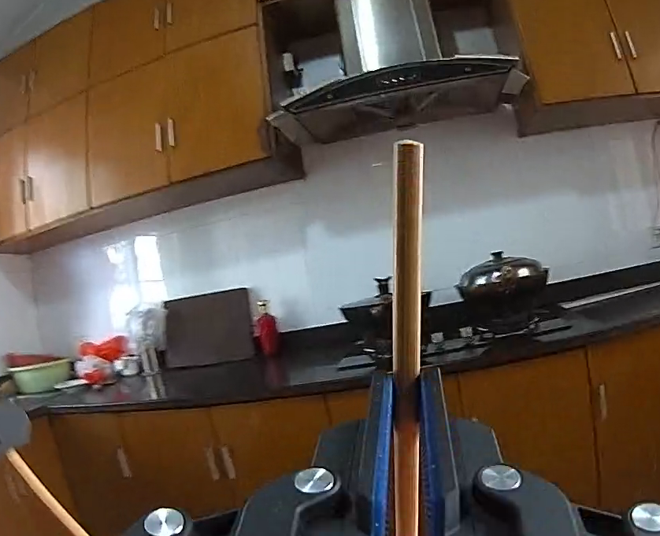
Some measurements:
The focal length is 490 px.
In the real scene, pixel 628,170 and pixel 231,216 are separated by 165 centimeters, point to point.
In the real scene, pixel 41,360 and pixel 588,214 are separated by 244 centimeters, point to point.
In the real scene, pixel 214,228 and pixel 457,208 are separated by 101 centimeters, point to point.
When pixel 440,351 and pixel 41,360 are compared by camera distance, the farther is pixel 41,360.
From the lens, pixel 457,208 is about 181 centimeters away.
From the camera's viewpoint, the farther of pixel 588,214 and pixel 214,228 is pixel 214,228.
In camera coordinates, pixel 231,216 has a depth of 202 centimeters.
